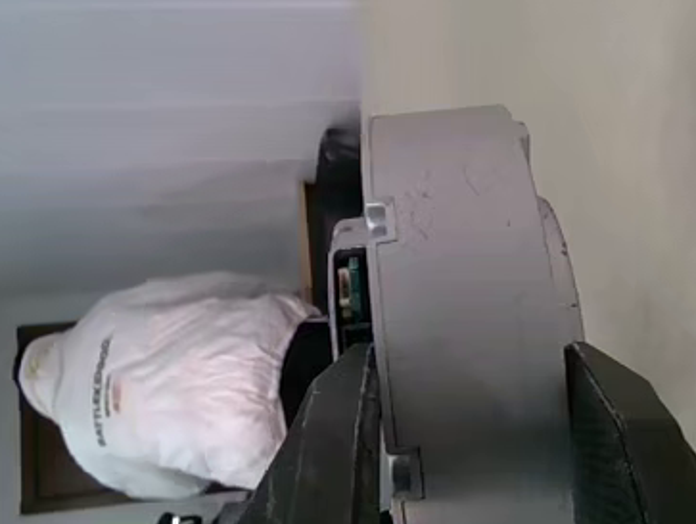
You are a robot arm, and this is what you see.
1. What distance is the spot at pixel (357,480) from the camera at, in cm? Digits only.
7.3
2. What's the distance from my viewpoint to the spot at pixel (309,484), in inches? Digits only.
2.9
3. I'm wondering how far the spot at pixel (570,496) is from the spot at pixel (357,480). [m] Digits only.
0.036
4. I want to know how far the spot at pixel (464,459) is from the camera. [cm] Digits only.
9.6
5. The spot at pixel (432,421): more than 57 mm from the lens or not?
Yes.
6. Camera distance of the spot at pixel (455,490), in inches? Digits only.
3.8
